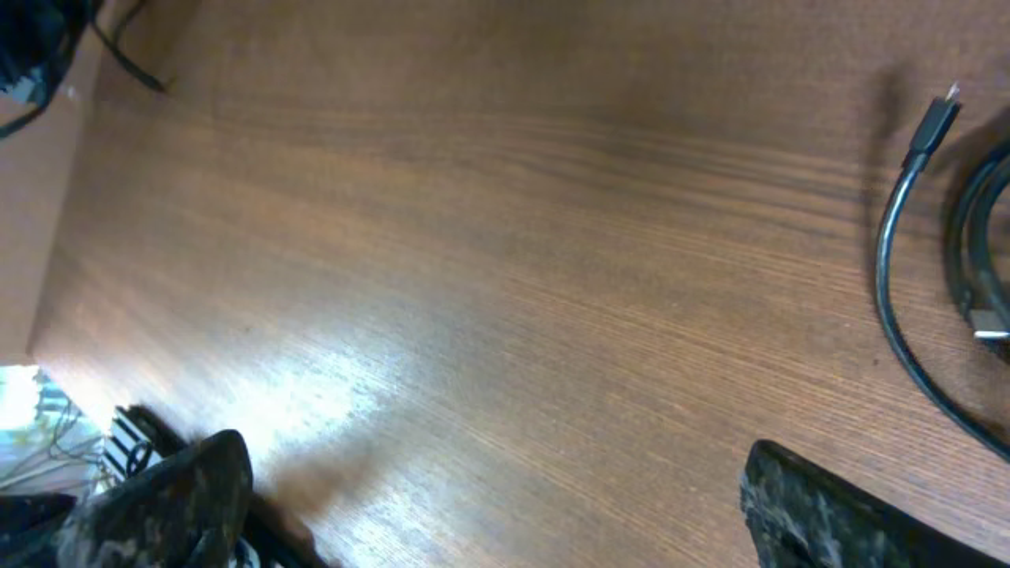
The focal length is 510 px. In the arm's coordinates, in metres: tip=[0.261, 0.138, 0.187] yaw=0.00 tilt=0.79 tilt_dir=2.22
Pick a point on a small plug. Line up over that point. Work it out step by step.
Small plug: pixel (938, 122)
Where the gripper would land: (703, 406)
Error right in the picture ≈ 0.102 m
Error up in the picture ≈ 0.118 m
Picture right, in the arm's axes = (cos(yaw), sin(yaw)) = (cos(0.00), sin(0.00)) = (1.000, 0.000)
Picture up, in the arm's axes = (-sin(yaw), cos(yaw)) = (0.000, 1.000)
Move = error right × picture right + error up × picture up = 0.102 × (1.000, 0.000) + 0.118 × (0.000, 1.000) = (0.102, 0.118) m
New position = tip + move = (0.261, 0.138) + (0.102, 0.118) = (0.363, 0.256) m
Distance to move = √(0.102² + 0.118²) = 0.156 m
Already lined up (within 0.02 m)? 0.156 ≥ 0.02, so no
